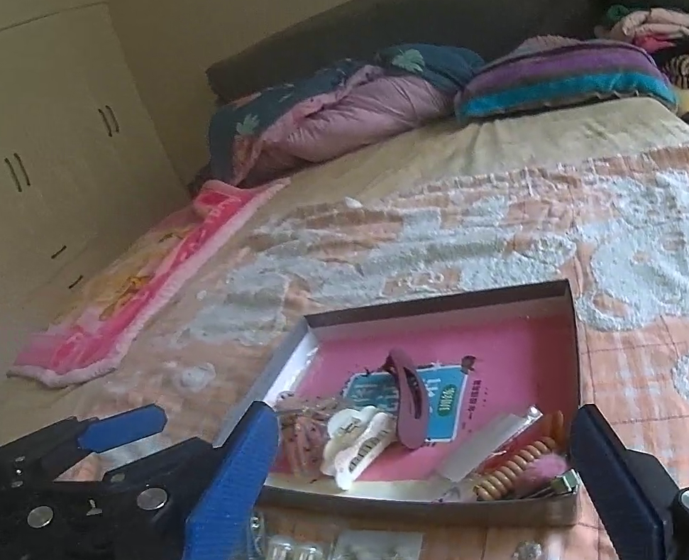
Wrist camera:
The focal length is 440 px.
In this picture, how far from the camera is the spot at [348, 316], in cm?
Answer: 48.9 cm
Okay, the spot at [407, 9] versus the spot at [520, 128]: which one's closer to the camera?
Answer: the spot at [520, 128]
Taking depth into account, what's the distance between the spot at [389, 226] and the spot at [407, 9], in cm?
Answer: 162.1 cm
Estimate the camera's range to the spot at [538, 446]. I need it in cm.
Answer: 25.3 cm
